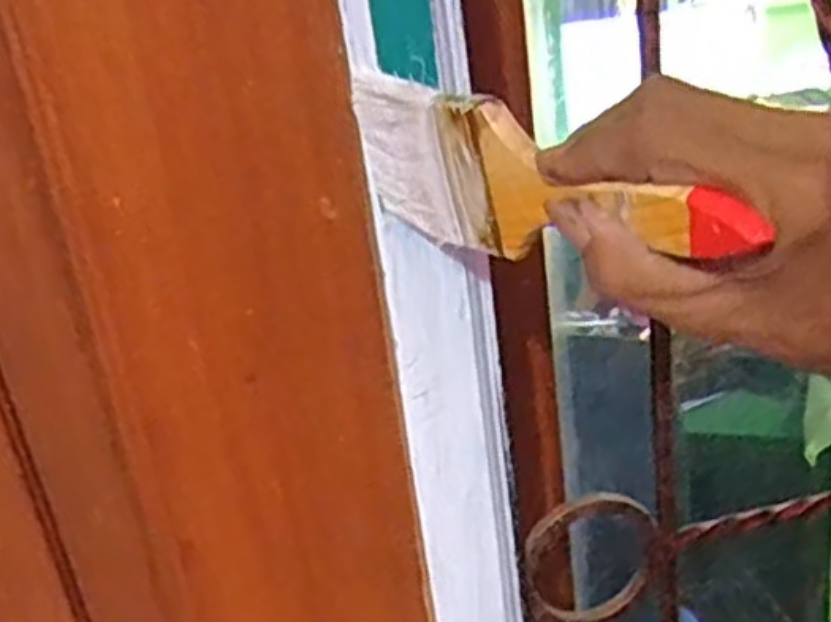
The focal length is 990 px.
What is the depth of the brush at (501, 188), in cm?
33.5
